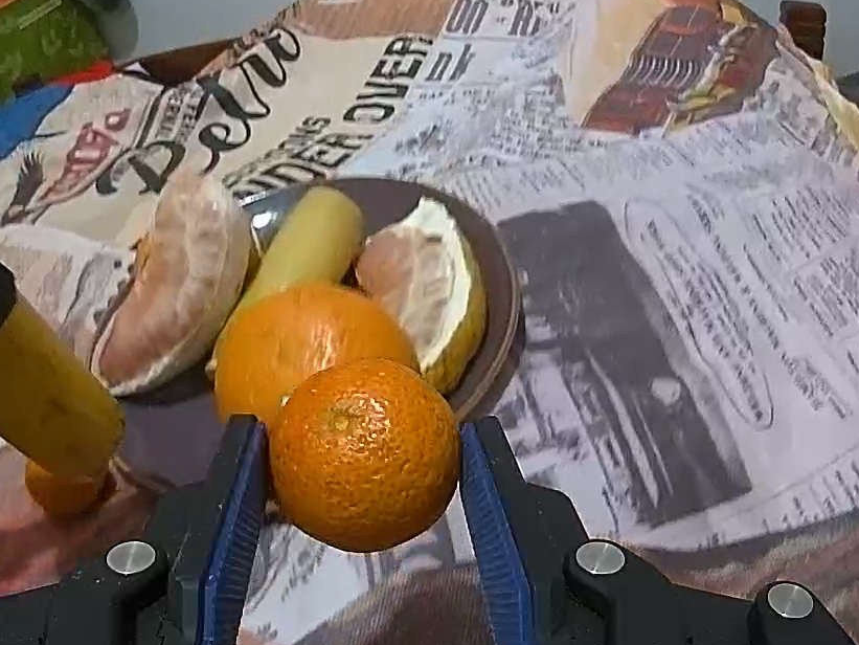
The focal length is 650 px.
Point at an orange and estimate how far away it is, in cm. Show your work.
Location: (309, 345)
Endpoints: (213, 387), (385, 310)
Size in the image = √((385 - 213)² + (387 - 310)²) = 188 px
Real size ≈ 6.0 cm
Distance = focal length × real size / size in the image = 650 × 6.0 / 188 = 20.7 cm
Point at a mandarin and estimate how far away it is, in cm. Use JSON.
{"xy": [365, 454], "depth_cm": 10.6}
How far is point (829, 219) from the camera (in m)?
0.270
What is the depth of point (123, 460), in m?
0.237
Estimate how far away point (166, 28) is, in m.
1.673
